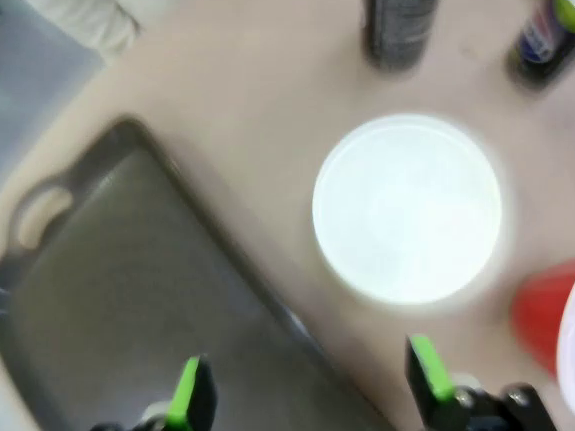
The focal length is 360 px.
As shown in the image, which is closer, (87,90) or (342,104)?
(342,104)

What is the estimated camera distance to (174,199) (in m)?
0.271

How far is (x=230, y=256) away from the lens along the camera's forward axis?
0.255m

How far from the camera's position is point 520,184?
0.751ft

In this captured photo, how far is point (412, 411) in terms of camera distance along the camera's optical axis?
222 millimetres

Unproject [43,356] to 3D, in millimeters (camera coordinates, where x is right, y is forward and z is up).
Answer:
(-237, 277, -137)

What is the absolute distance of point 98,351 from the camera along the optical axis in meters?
0.266

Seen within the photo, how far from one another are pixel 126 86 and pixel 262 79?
0.434ft

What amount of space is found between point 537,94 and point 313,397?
29.3cm

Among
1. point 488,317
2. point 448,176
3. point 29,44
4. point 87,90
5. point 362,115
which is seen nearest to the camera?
point 448,176

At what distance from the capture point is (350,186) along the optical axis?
205 millimetres

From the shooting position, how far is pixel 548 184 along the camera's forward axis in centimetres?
22.4

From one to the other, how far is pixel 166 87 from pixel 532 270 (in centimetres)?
32.9

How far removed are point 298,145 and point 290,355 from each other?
150 mm

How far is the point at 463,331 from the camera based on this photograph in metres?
0.224

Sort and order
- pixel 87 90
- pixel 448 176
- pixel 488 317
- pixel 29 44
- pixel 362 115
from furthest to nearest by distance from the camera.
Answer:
pixel 29 44 > pixel 87 90 > pixel 362 115 > pixel 488 317 > pixel 448 176

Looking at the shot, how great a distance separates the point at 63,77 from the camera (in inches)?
51.06

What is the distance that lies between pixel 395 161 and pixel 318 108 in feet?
0.286

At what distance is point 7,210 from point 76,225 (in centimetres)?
11.7

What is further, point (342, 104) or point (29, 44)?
point (29, 44)

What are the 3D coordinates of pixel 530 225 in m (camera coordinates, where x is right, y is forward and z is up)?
(0.177, 0.224, -0.007)

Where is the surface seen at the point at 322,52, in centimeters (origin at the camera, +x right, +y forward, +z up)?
(2.8, 27.1, 13.1)

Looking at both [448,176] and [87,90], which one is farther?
[87,90]
